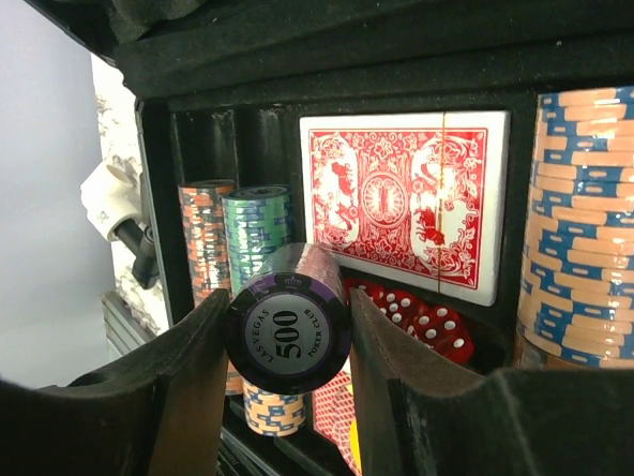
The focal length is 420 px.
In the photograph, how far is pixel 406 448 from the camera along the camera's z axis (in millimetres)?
62

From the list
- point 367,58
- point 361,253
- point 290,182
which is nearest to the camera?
point 367,58

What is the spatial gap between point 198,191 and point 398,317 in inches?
4.99

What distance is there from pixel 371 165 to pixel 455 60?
55 millimetres

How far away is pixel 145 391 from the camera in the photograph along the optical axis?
0.07 m

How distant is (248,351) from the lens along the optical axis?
12.6 centimetres

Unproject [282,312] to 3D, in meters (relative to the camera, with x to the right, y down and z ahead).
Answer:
(-0.010, 0.022, 0.123)

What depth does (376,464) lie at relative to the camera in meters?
0.09

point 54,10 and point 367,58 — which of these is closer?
point 367,58

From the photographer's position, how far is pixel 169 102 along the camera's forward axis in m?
0.23

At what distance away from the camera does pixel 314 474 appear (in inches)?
8.64

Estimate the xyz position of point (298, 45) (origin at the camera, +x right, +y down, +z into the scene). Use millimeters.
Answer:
(-6, -60, 132)

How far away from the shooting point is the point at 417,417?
5.5 centimetres

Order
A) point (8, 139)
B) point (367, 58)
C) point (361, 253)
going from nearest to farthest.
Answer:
point (367, 58) → point (361, 253) → point (8, 139)

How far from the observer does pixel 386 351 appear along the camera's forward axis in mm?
89

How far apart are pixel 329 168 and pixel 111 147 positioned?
318 mm

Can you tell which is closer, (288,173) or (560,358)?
(560,358)

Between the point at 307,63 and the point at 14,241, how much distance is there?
17.97 inches

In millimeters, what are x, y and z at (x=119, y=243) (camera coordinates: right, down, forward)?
(-221, 7, 465)

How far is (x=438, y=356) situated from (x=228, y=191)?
171 millimetres

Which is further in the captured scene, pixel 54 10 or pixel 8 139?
pixel 8 139

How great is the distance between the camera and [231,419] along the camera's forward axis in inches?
10.45

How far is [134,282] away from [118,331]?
5.12 inches
